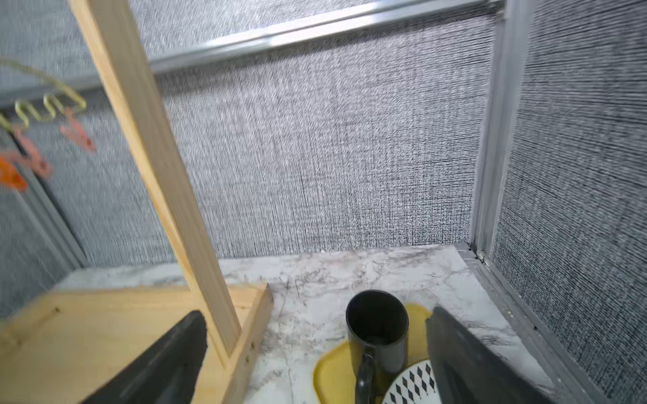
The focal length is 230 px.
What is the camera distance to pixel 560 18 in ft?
1.060

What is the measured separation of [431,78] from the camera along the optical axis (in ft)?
1.359

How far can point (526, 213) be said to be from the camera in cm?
42.2

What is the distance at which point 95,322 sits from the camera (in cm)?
52.3

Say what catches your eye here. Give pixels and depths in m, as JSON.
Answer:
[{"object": "black cylindrical mug", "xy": [388, 353], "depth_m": 0.265}]

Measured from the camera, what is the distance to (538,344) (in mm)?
335

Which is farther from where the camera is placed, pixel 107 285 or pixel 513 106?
pixel 107 285

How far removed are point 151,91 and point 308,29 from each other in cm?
29.0

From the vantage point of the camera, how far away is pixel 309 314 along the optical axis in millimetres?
444

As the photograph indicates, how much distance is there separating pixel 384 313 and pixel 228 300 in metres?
0.224

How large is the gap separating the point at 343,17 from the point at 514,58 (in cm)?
29.5

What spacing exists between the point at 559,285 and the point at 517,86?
318 millimetres

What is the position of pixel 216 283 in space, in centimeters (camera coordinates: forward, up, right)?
(28.6, -10.2, -12.5)

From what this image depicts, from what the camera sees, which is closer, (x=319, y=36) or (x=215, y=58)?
(x=319, y=36)

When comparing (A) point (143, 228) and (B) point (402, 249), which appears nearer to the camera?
(B) point (402, 249)

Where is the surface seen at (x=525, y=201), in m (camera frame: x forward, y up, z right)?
(0.421, -0.008, 0.391)

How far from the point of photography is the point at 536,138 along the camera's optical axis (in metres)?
0.384

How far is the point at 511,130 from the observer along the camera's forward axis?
419 mm
